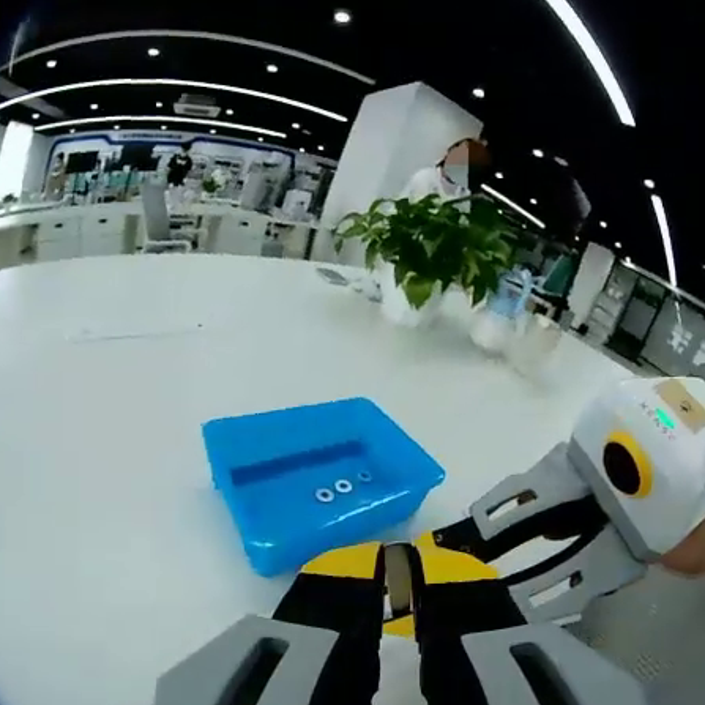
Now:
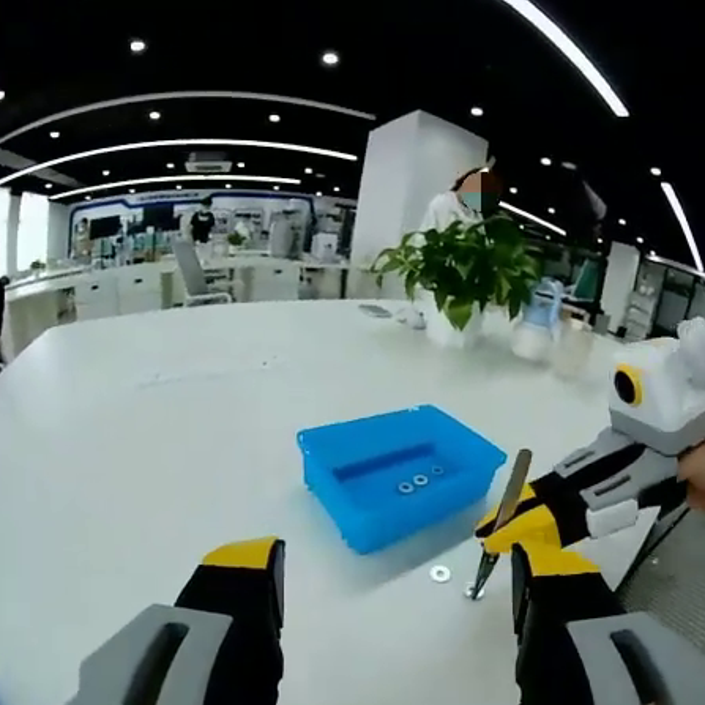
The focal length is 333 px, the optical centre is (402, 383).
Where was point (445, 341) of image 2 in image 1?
[398, 319]
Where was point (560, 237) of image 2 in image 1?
[538, 228]
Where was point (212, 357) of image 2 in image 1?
[148, 313]
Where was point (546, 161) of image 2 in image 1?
[538, 153]
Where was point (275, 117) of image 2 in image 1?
[273, 68]
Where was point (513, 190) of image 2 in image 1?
[498, 175]
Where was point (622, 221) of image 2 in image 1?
[603, 223]
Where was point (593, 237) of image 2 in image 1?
[572, 234]
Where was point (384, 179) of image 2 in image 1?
[369, 144]
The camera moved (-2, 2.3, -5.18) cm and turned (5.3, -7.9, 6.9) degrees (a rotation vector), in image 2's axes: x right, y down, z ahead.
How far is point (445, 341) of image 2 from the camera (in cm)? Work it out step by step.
Match in image 1: (398, 319)
Lens distortion: small
Without the rotation = (398, 319) rotated by (-5.3, 7.9, -6.9) degrees = (438, 348)
Shift in x = 438 − 445 = -7 px, too small to triangulate
Depth by eye ≈ 81.8 cm
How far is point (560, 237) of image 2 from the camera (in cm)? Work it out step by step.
Match in image 1: (538, 228)
Lens distortion: too large to triangulate
Depth by eye ≈ 449.6 cm
